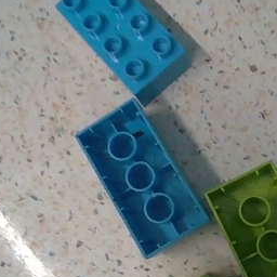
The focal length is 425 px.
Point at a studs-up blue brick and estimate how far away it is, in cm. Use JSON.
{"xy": [125, 33], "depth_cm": 19.9}
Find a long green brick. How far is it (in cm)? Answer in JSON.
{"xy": [274, 247], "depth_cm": 17.8}
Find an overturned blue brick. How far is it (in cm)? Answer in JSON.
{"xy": [141, 177], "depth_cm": 19.0}
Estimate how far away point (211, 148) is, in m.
0.204
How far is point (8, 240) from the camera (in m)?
0.208
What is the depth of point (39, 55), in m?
0.223
